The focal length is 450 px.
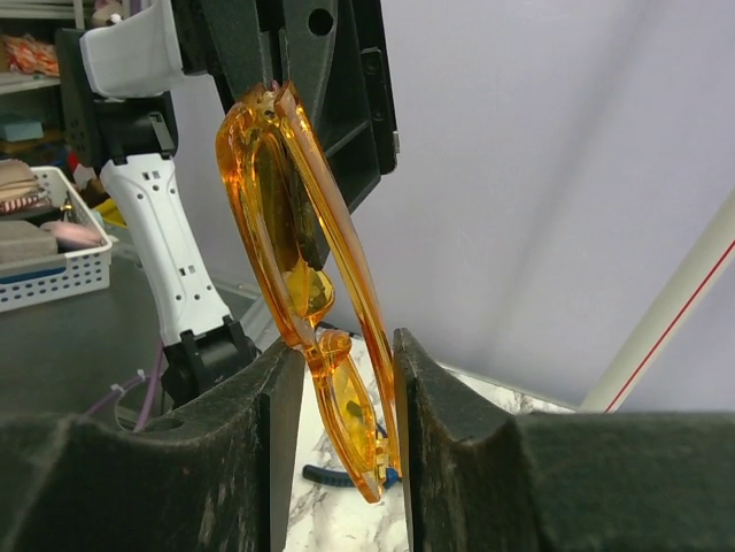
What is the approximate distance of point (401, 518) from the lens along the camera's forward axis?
50.3cm

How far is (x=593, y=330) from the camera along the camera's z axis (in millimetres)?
693

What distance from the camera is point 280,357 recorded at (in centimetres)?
11.4

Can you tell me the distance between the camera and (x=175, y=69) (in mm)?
324

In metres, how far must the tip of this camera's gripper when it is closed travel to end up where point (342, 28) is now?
0.112

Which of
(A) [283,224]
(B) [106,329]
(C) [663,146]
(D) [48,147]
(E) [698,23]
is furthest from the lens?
(D) [48,147]

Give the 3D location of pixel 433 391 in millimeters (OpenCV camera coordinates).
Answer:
(12, 22, 89)

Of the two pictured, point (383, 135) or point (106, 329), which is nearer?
point (383, 135)

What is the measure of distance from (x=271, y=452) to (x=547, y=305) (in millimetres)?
670

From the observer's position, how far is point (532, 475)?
0.030 m

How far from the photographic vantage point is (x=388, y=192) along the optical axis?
0.655 m

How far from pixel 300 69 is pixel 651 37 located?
1.743 feet

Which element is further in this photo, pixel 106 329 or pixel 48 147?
pixel 48 147

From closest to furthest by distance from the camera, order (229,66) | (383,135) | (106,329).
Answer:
(229,66), (383,135), (106,329)

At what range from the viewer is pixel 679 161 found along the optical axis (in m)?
0.552

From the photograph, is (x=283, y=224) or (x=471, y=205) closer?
(x=283, y=224)

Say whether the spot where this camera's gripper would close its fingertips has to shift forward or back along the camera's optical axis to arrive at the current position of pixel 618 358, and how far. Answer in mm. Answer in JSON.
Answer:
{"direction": "forward", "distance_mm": 219}

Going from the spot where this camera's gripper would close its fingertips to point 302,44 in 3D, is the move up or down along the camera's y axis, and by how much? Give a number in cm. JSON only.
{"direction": "up", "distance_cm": 9.4}

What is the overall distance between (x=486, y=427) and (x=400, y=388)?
0.043m

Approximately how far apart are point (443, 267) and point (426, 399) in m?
0.621

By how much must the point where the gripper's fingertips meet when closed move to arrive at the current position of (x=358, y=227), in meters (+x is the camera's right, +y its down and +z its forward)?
(-0.013, -0.100, 0.546)

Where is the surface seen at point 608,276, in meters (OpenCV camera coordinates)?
(0.342, -0.004, 0.645)

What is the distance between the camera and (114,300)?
0.686m

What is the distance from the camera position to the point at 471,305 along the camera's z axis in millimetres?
719

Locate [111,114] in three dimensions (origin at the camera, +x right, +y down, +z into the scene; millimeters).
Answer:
(-251, -159, 431)

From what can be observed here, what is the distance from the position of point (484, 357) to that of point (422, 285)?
168 mm

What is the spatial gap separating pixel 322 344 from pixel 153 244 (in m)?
0.377
